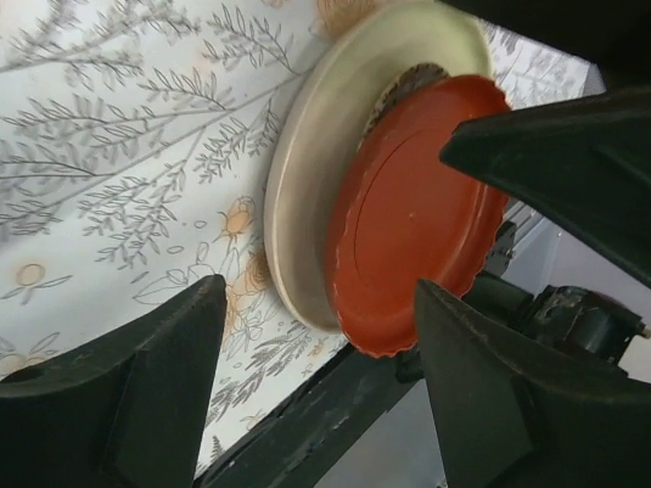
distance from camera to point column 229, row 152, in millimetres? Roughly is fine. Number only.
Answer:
208
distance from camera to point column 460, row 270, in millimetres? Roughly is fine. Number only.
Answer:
351
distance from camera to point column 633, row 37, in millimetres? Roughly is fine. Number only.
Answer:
176
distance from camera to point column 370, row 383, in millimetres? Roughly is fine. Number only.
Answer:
417
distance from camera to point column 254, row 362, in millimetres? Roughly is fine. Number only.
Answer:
282
